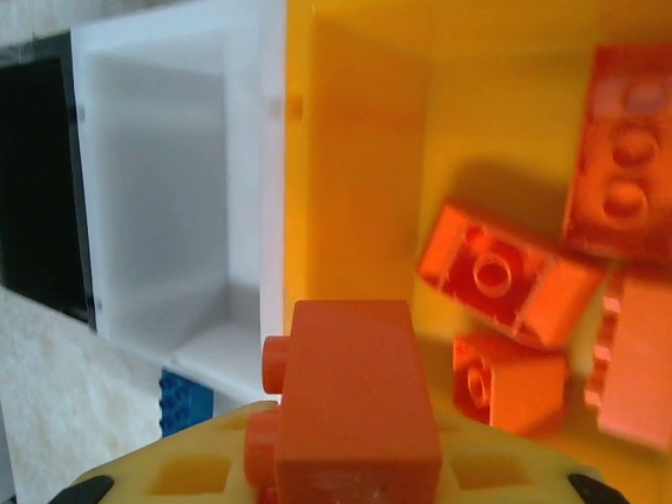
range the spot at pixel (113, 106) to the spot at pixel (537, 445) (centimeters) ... 21.7
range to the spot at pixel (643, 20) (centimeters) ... 12.3
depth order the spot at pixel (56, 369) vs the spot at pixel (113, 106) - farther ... spot at pixel (56, 369)
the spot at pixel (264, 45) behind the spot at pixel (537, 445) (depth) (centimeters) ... 6.9
